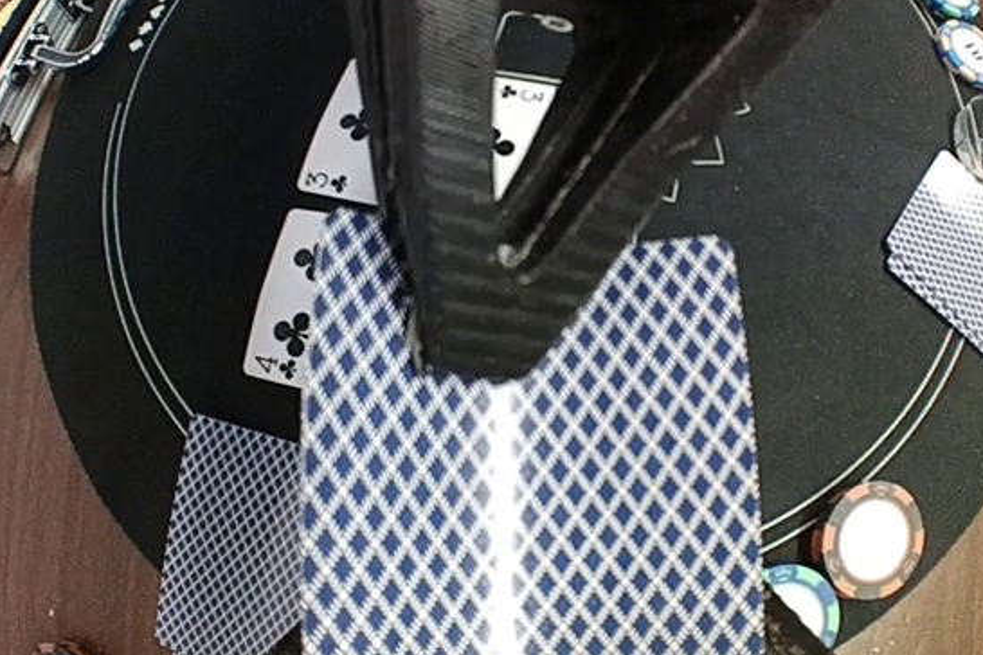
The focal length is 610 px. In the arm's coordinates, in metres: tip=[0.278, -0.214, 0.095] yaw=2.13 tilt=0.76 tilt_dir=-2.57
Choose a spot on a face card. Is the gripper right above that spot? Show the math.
Face card: at (276, 348)
Going straight down, the gripper lands at: (553, 600)
Gap right in the image ≈ -0.094 m
Gap up in the image ≈ 0.061 m
Image right, in the arm's axes = (cos(yaw), sin(yaw)) = (cos(2.13), sin(2.13)) = (-0.531, 0.848)
Image up, in the arm's axes = (-sin(yaw), cos(yaw)) = (-0.848, -0.531)
Move = gap right × image right + gap up × image up = -0.094 × (-0.531, 0.848) + 0.061 × (-0.848, -0.531) = (-0.002, -0.112) m
Target = tip + move = (0.278, -0.214) + (-0.002, -0.112) = (0.276, -0.326) m
Distance to move = √((-0.002)² + (-0.112)²) = 0.112 m
Lined up (within 0.02 m)? 0.112 ≥ 0.02, so no
